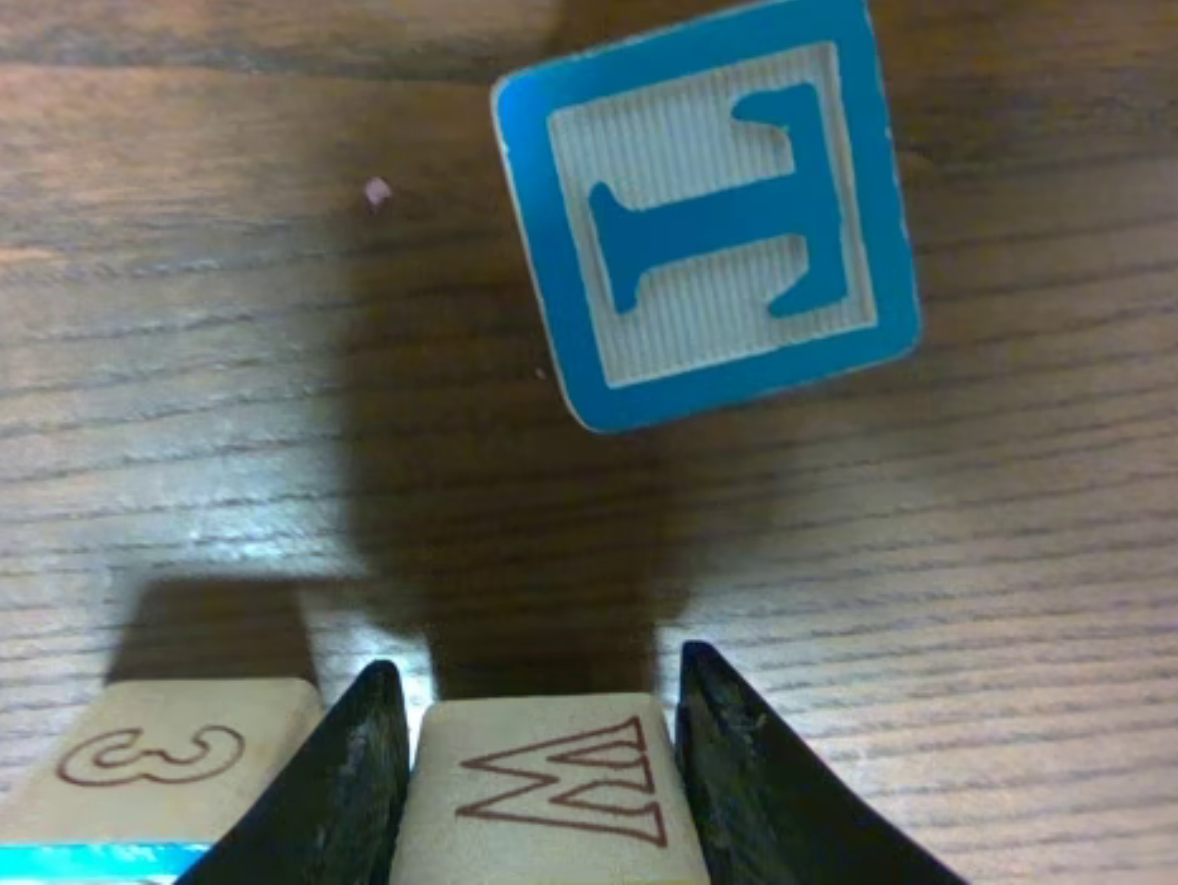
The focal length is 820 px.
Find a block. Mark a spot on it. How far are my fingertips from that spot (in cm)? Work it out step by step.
Where the fingertips would meet: pixel (518, 727), depth ≈ 9.5 cm
Block: pixel (547, 797), depth ≈ 8.4 cm
Ahead = object depth - fingertip depth = 8.4 - 9.5 = -1.1 cm
Right of the fingertips ≈ 0.3 cm
Down from the fingertips ≈ 0.3 cm
Straight-line distance = √(ahead² + right² + down²) = √((-1.1)² + 0.3² + 0.3²) = 1.2 cm
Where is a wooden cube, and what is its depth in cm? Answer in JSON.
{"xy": [178, 747], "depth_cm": 9.4}
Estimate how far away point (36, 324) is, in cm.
9.8
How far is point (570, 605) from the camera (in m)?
0.106
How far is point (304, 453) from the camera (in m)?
0.102
